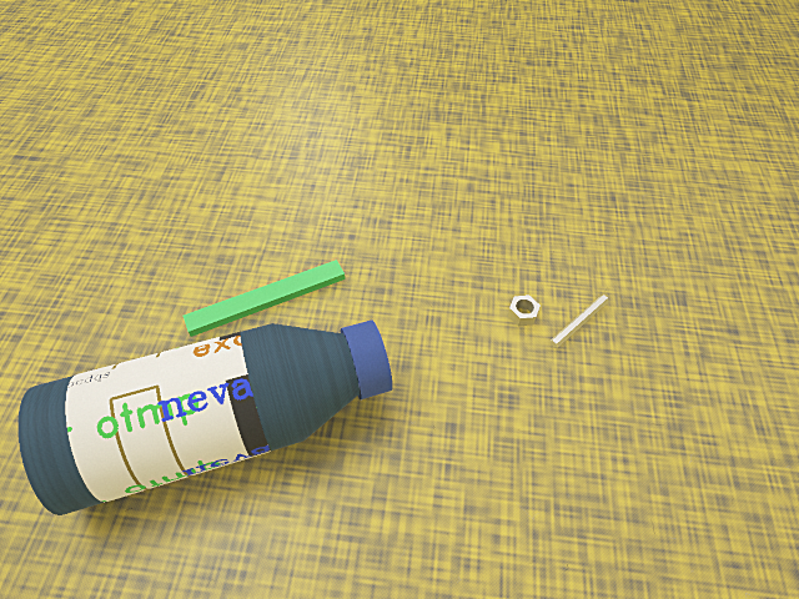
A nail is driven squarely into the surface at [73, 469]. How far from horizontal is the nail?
39°
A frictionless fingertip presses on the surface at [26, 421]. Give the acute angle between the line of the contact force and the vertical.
2°
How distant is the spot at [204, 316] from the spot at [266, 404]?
8.5 centimeters
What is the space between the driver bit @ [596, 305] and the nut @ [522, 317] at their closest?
1.1 centimeters
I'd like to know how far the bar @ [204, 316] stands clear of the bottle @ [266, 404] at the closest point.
3.1 centimeters
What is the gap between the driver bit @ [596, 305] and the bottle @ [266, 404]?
8.0 centimeters
